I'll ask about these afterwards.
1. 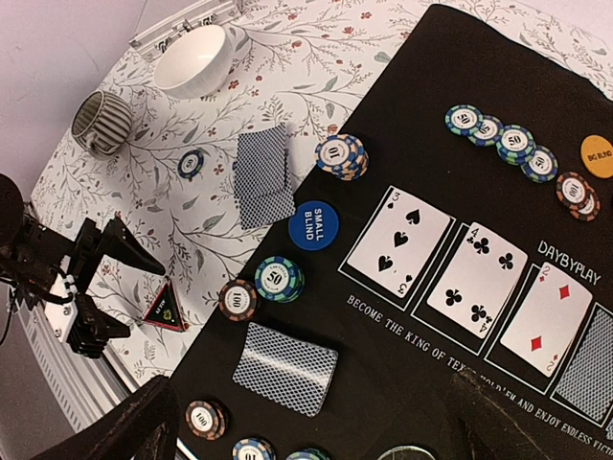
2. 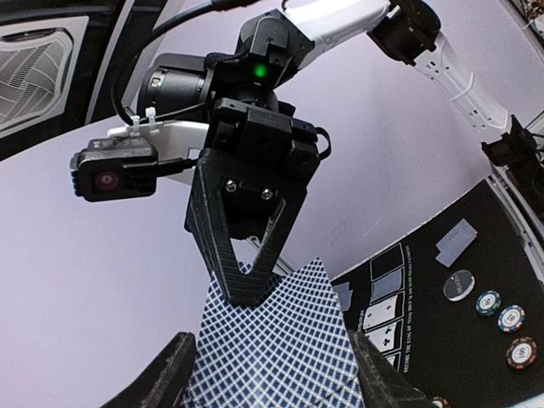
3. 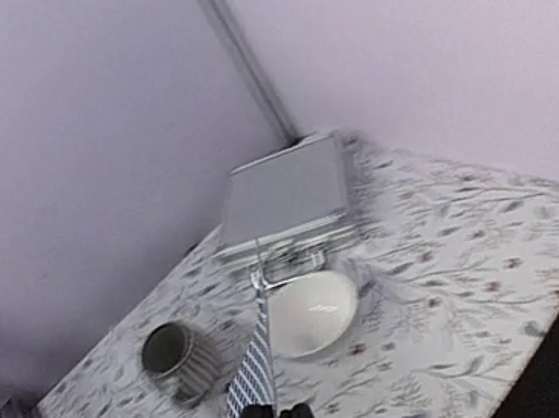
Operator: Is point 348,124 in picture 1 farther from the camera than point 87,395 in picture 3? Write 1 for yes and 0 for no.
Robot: 0
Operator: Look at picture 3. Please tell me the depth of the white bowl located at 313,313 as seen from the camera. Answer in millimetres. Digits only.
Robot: 635
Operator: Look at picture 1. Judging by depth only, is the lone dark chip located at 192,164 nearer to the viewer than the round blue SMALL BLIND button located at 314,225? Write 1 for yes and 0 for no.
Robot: 0
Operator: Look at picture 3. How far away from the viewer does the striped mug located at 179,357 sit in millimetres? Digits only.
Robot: 659
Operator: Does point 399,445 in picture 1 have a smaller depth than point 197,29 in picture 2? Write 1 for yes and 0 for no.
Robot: 1
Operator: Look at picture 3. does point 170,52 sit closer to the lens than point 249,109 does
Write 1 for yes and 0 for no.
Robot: 1
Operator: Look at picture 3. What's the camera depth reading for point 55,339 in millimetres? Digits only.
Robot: 843
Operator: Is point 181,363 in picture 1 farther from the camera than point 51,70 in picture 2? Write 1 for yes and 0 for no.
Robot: 0
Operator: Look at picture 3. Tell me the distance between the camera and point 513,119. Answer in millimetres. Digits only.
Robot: 624
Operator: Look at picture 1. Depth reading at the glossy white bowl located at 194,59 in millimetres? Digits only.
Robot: 415
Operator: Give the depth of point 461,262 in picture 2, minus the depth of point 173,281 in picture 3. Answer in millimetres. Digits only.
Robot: -405
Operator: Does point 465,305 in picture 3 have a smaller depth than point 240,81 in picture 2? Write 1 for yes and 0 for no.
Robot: 0
